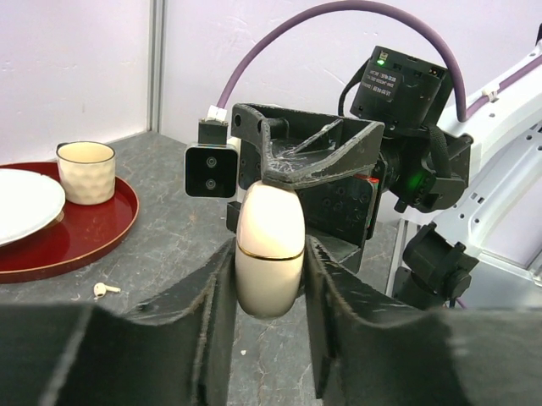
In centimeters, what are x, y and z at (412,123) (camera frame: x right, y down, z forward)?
(10.2, -6.1, 24.5)

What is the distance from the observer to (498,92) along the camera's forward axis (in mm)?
323

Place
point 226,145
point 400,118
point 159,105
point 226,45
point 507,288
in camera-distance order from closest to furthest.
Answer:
point 400,118 < point 226,145 < point 507,288 < point 226,45 < point 159,105

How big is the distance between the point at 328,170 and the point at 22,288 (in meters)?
0.457

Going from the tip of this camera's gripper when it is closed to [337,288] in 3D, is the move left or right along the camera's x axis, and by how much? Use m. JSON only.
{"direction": "right", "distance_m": 0.019}

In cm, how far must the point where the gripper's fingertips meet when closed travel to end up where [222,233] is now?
46.1

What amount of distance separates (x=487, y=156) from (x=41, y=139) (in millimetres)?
787

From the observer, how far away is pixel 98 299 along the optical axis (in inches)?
16.76

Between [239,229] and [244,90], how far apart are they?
75.3 centimetres

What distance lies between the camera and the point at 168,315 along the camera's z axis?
0.228 feet

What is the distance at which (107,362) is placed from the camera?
0.128 ft

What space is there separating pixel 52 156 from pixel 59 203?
0.951ft

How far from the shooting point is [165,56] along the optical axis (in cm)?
86.4

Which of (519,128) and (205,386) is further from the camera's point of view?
(519,128)

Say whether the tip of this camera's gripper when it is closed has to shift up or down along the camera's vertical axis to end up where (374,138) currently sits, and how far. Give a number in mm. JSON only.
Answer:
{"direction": "up", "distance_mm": 52}

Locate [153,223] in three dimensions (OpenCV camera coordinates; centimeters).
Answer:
(-21.4, 3.4, 58.1)

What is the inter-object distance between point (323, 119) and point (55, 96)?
0.705 metres

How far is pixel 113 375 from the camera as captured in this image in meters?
0.041

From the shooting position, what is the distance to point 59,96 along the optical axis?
68.3 cm

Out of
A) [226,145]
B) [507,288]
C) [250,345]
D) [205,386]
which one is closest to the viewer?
[205,386]

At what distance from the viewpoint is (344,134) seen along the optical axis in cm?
18.1

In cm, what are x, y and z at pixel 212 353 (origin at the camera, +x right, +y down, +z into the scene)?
(-1.6, 3.7, 8.3)

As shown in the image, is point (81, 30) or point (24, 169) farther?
point (81, 30)

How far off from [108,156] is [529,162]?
62.8 cm

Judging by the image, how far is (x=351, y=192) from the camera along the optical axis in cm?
19.0

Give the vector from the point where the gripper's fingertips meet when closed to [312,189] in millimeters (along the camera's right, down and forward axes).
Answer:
(25, -28, 56)
